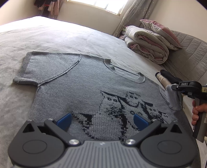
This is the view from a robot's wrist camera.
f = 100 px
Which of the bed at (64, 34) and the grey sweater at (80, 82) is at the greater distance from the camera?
bed
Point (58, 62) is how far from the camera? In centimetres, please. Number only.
23.9
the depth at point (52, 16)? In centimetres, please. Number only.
153.7
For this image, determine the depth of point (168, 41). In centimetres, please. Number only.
82.2
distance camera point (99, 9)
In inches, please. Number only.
66.7
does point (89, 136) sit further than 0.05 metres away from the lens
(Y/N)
Y
